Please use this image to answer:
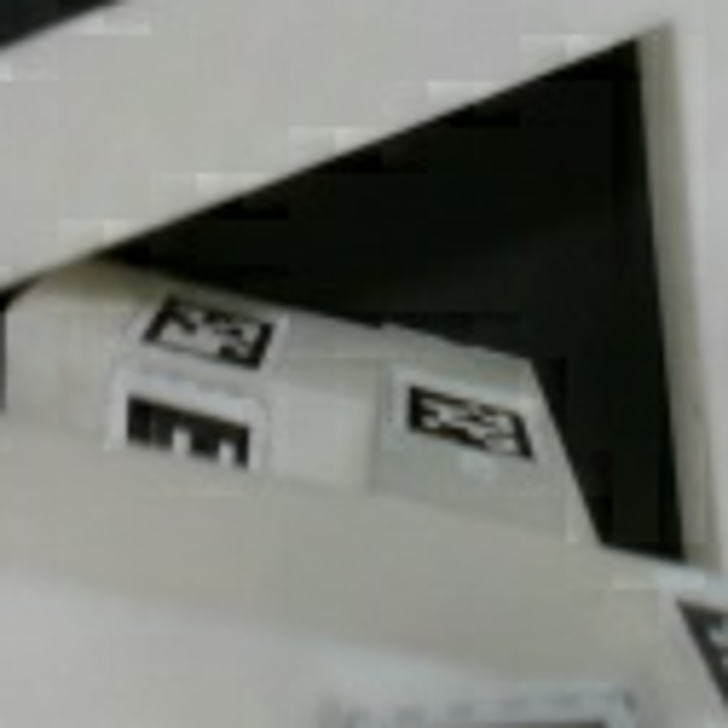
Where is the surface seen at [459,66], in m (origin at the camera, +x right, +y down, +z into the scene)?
(0.015, -0.026, 0.144)

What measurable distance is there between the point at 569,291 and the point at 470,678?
95mm

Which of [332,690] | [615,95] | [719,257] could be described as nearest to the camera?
[332,690]

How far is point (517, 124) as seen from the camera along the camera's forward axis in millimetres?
173

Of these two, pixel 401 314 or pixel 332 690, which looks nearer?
pixel 332 690

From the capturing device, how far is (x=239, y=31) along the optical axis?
144 millimetres

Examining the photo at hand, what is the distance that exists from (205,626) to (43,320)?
73mm

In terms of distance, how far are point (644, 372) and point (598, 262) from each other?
0.016 meters

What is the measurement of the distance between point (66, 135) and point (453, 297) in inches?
2.80

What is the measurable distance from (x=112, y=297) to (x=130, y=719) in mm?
78

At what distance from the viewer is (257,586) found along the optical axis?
0.095 metres

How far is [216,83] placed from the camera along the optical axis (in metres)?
0.145

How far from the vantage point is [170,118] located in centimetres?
14.6

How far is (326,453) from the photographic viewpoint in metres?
0.148

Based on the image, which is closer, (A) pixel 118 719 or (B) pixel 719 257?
(A) pixel 118 719

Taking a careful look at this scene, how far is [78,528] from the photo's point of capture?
9.8 cm

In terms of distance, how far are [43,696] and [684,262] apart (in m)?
0.109

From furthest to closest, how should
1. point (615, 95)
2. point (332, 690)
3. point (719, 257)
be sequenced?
point (615, 95) → point (719, 257) → point (332, 690)

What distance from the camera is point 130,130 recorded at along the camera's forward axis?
0.147 metres

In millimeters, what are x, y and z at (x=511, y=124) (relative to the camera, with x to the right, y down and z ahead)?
(28, -26, 173)

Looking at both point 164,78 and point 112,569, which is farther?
point 164,78

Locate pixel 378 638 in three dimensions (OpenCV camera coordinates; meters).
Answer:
(0.001, 0.016, 0.091)

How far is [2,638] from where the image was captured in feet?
0.293
